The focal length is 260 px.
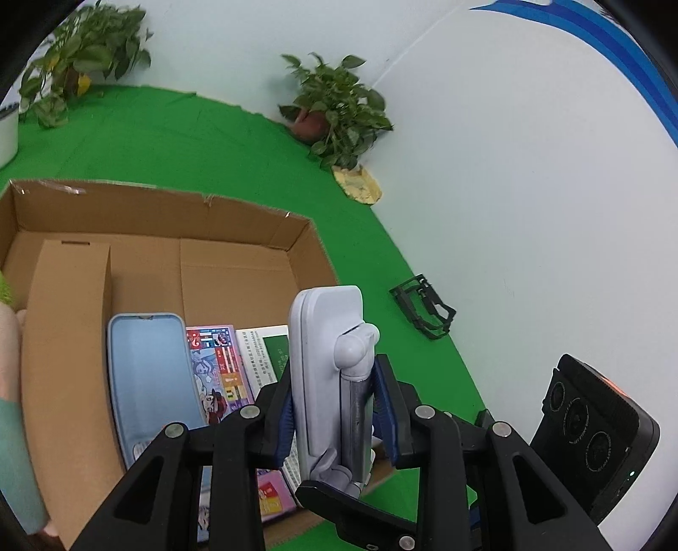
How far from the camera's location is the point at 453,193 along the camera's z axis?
610 millimetres

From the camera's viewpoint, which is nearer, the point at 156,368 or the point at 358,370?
the point at 358,370

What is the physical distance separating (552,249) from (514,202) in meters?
0.145

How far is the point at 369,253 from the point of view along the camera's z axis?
1.982ft

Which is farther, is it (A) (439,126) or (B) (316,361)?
(A) (439,126)

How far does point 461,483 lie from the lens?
0.152 feet

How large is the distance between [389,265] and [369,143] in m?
0.477

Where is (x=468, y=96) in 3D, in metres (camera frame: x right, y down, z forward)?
(0.381, -0.572, 0.527)

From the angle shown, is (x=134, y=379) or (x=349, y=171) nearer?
(x=134, y=379)

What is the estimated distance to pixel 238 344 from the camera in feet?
0.737

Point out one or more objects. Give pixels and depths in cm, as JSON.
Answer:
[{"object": "white leaflet box", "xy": [263, 352], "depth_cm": 23.6}, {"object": "open cardboard box", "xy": [237, 221], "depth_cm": 31.3}, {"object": "folded grey phone stand", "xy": [326, 360], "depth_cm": 10.0}, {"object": "green counter", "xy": [220, 140], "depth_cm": 51.5}, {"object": "blue case", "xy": [148, 382], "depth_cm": 15.4}, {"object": "colourful pack", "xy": [220, 373], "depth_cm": 19.9}]

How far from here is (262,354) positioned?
234 mm

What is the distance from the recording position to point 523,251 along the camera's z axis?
485mm

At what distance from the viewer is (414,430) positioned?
0.074 m

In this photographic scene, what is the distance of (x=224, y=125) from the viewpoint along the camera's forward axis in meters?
0.572

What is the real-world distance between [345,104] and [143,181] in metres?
0.640

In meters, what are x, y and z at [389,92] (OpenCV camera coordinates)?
(0.191, -0.733, 0.734)

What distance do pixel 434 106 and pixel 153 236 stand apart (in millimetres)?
814
